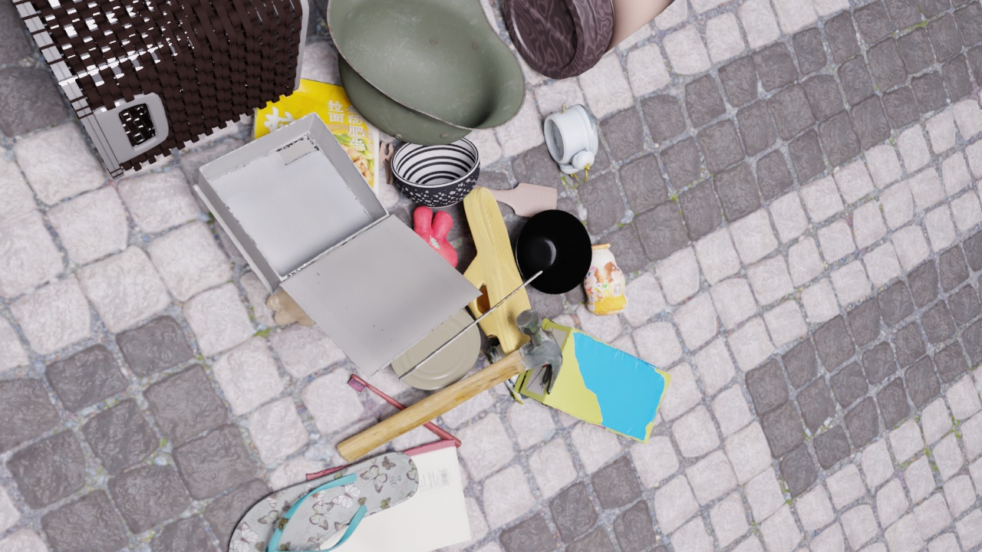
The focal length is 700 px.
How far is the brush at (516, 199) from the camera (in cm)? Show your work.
Edge pixels: (494, 199), (556, 190)
True size parallel to the image plane ≈ 9.5 cm
Size in pixels = √((556 − 494)² + (199 − 190)²) = 63 px
Distance from the camera = focal length × true size ÷ size in pixels = 700 × 9.5 ÷ 63 = 105.6 cm
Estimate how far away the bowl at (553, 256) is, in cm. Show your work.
Edge pixels: (553, 209), (553, 294)
True size parallel to the image plane ≈ 12.6 cm
Size in pixels = 294 − 209 = 85 px
Distance from the camera = focal length × true size ÷ size in pixels = 700 × 12.6 ÷ 85 = 103.8 cm
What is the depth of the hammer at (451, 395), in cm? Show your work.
Edge pixels: (345, 459), (542, 318)
True size parallel to the image plane ≈ 32.4 cm
Size in pixels = √((542 − 345)² + (459 − 318)²) = 242 px
Distance from the camera = focal length × true size ÷ size in pixels = 700 × 32.4 ÷ 242 = 93.7 cm
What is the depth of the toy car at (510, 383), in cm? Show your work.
Edge pixels: (490, 345), (523, 403)
True size parallel to the image plane ≈ 10.0 cm
Size in pixels = √((523 − 490)² + (403 − 345)²) = 67 px
Distance from the camera = focal length × true size ÷ size in pixels = 700 × 10.0 ÷ 67 = 104.5 cm
